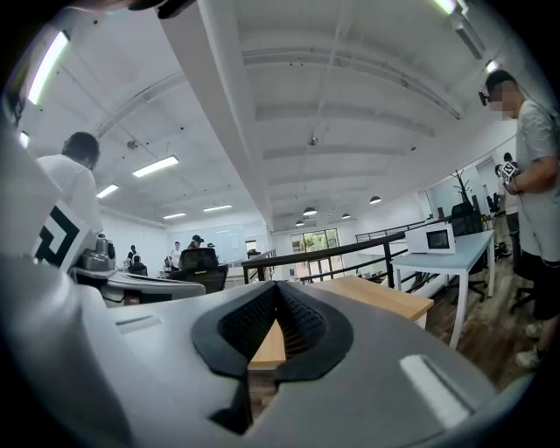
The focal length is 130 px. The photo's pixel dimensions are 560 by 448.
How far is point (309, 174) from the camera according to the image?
4.925 metres

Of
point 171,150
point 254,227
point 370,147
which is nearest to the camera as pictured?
point 171,150

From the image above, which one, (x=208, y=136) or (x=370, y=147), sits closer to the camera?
(x=208, y=136)

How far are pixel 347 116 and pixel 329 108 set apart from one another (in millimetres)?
464

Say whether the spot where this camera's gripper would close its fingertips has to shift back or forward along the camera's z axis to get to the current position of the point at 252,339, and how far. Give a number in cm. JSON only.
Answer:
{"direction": "back", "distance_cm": 4.0}

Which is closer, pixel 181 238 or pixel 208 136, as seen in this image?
pixel 208 136

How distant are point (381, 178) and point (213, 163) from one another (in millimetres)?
7125

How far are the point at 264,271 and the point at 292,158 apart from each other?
3650 mm

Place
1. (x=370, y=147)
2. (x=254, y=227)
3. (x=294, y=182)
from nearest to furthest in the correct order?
1. (x=370, y=147)
2. (x=294, y=182)
3. (x=254, y=227)

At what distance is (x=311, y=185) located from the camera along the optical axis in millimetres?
5570

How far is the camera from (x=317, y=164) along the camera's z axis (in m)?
4.313

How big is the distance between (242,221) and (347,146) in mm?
5055

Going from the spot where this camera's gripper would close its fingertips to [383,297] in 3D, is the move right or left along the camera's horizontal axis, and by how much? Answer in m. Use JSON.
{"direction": "right", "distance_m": 0.565}

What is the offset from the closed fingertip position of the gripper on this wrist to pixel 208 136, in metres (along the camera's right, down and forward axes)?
(-1.660, -1.990, 2.472)

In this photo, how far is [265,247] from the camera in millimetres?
5734

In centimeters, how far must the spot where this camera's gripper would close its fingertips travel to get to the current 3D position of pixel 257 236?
583.9

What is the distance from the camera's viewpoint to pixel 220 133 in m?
1.059

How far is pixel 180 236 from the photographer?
5520 mm

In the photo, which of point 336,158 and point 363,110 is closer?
point 363,110

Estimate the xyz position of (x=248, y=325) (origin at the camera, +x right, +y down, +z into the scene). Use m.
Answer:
(-0.019, 0.064, 0.066)

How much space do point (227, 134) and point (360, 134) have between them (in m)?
3.701

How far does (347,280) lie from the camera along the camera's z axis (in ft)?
3.178

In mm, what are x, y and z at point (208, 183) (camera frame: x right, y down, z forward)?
(-2693, -1376, 4555)

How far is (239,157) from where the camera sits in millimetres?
1480

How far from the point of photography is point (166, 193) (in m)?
4.431

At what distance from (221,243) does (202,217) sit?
1604 millimetres

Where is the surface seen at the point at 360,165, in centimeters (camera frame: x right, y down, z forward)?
(316.5, -213.4, 455.8)
